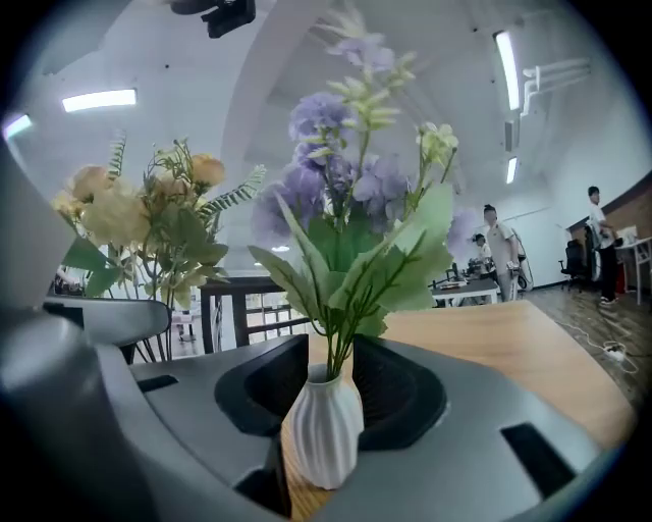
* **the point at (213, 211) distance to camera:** 12.5 cm
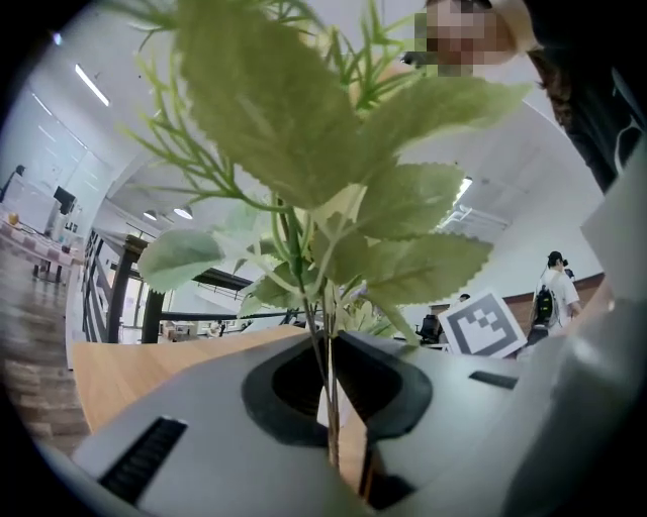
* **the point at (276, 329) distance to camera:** 86.4 cm
